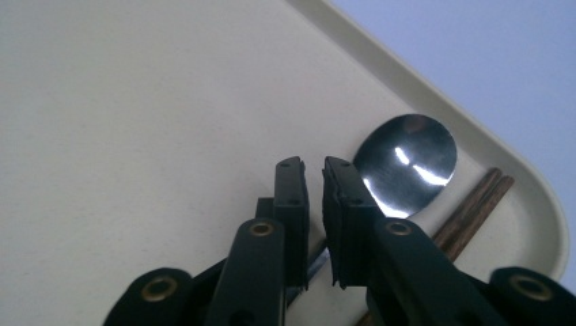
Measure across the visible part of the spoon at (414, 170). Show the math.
Physical span ≈ 3.5 cm
Edge pixels: (374, 130), (438, 194)
Apparent span = √((438 − 374)² + (194 − 130)²) = 91 px
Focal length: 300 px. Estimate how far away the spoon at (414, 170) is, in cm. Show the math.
Distance = focal length × physical span / apparent span = 300 × 3.5 / 91 = 11.5 cm
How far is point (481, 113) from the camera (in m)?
0.150
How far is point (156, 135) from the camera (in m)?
0.129
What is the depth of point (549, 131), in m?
0.149
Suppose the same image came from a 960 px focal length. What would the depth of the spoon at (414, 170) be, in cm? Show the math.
Distance = focal length × physical span / apparent span = 960 × 3.5 / 91 = 36.9 cm
